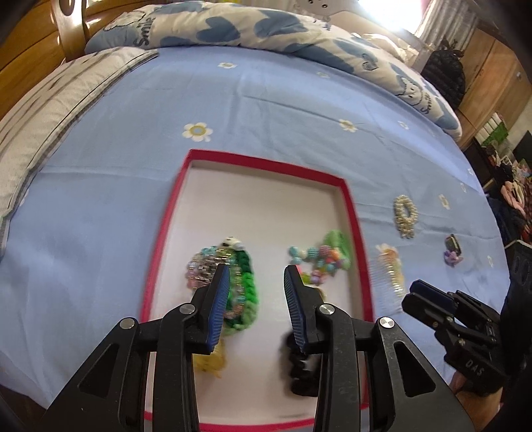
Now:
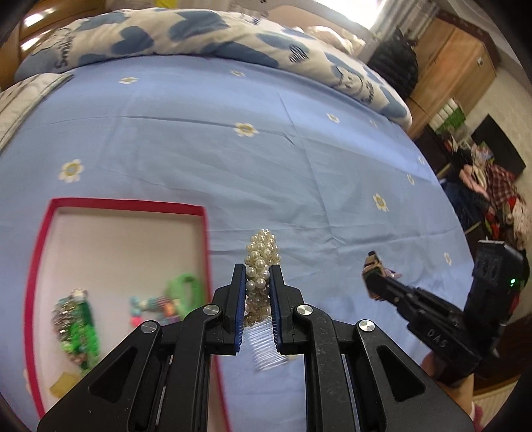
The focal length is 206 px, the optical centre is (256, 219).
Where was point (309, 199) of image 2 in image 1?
[401, 189]
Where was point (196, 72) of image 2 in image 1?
[288, 68]
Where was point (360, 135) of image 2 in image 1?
[425, 143]
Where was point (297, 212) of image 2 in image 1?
[396, 197]
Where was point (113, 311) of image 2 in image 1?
[271, 261]
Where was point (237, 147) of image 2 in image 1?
[346, 139]
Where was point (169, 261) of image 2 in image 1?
[319, 220]
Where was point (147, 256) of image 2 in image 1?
[300, 213]
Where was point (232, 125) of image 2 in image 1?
[337, 120]
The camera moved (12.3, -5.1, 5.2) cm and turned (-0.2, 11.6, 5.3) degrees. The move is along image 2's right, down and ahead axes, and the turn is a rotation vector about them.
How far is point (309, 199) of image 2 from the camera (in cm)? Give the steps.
Same point in image 1: (401, 189)
Lens distortion: too large to triangulate
Depth: about 32.8 cm
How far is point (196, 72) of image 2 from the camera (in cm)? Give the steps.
Same point in image 1: (288, 68)
Lens distortion: too large to triangulate
Depth: about 45.6 cm
